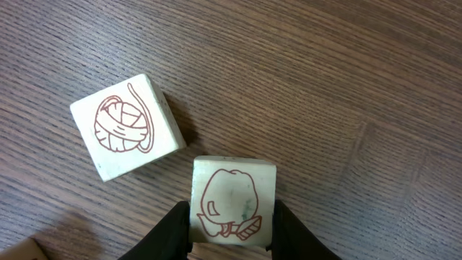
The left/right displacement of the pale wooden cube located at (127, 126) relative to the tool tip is 4 centimetres left.
